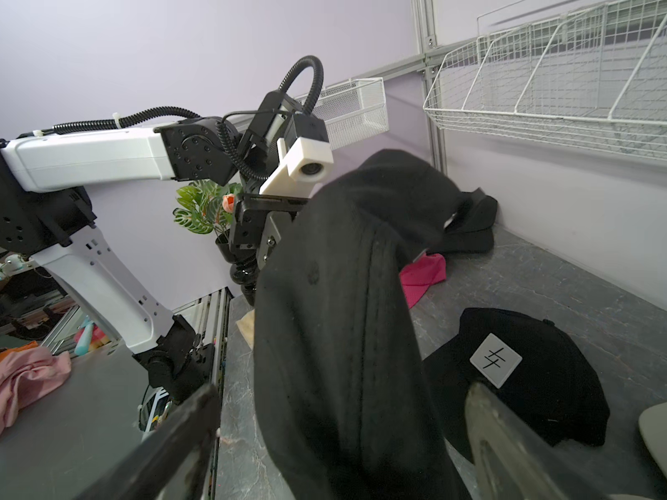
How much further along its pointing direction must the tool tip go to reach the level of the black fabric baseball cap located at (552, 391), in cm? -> That'd be 15.6 cm.
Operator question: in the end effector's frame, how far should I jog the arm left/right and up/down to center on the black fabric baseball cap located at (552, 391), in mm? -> Go 243 mm to the right and 198 mm down.
